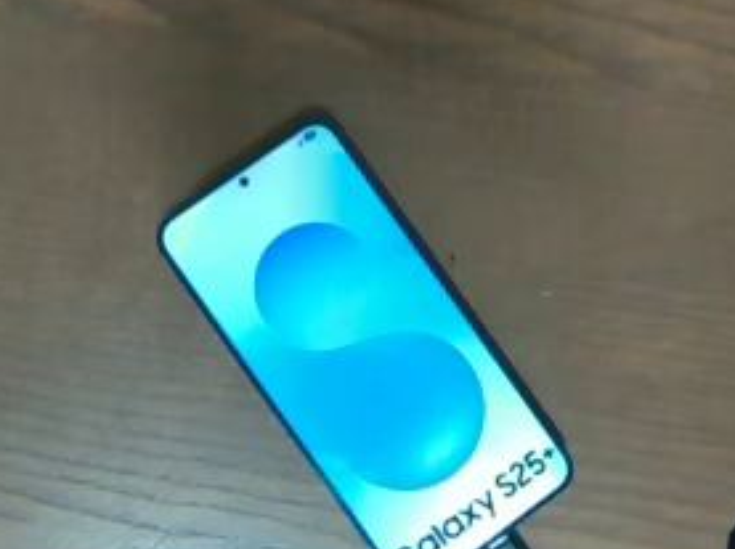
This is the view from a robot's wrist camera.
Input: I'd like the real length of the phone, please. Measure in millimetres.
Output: 158 millimeters
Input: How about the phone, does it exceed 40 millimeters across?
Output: yes
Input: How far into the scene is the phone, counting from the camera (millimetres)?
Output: 299 millimeters
